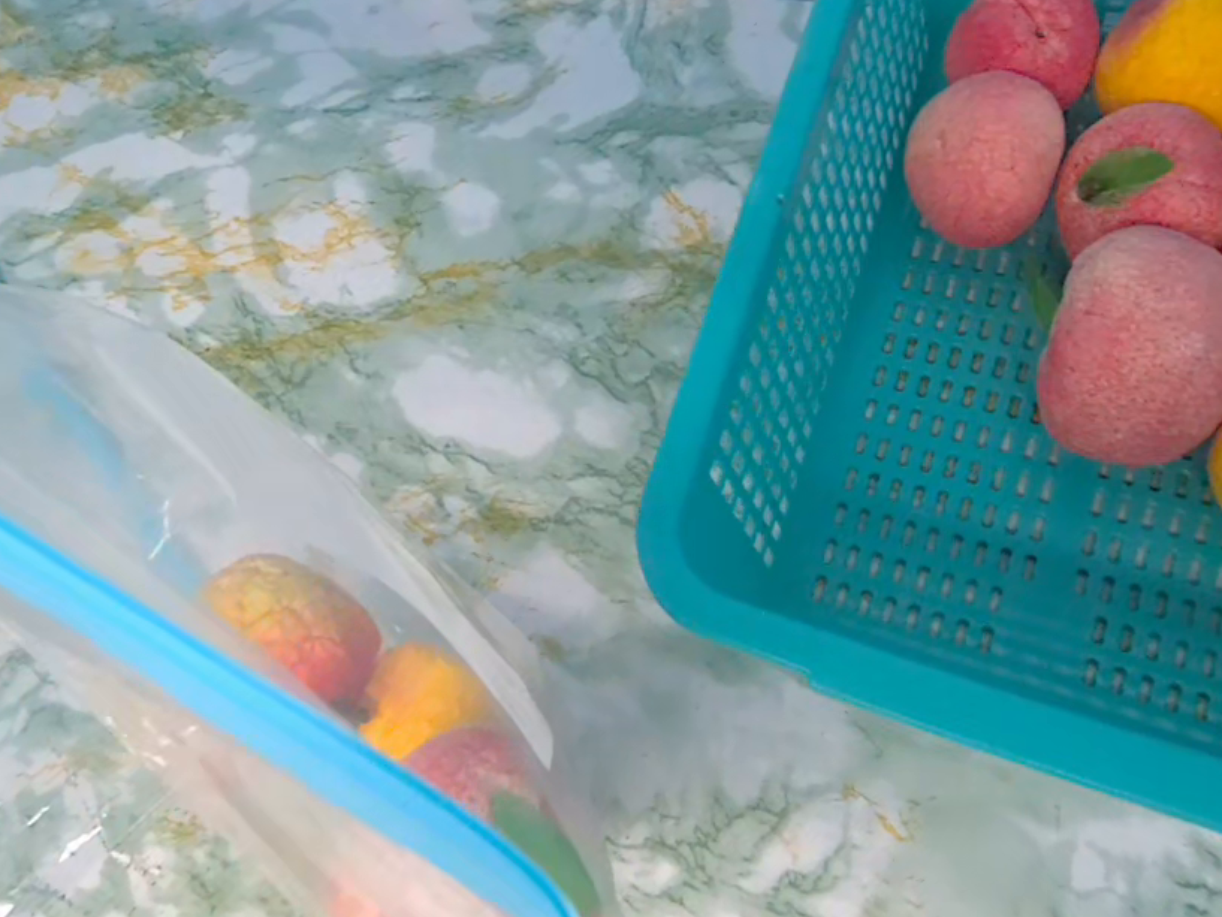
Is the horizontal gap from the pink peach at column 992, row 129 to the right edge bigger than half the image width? No
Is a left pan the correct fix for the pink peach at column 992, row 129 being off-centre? No
